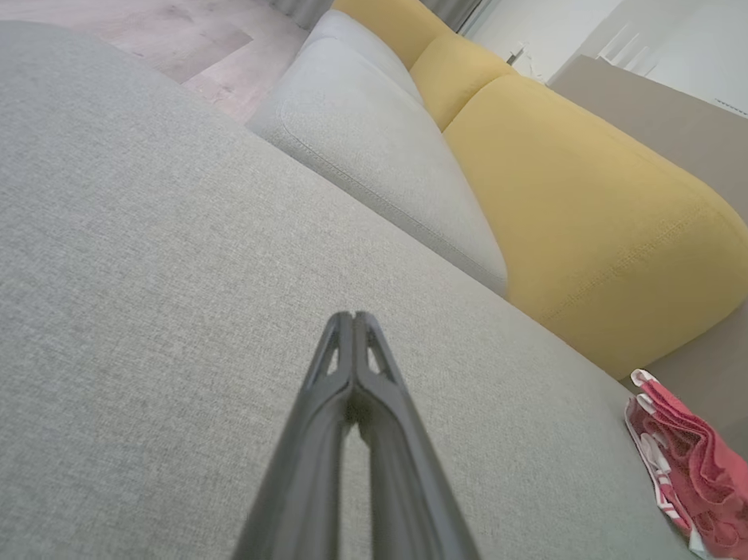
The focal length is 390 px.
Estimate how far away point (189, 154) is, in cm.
30.1
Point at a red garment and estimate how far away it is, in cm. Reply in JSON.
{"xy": [710, 475], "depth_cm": 37.2}
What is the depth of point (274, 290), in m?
0.251
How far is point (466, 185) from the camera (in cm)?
98.7
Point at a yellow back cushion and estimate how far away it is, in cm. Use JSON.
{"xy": [627, 246], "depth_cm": 65.8}
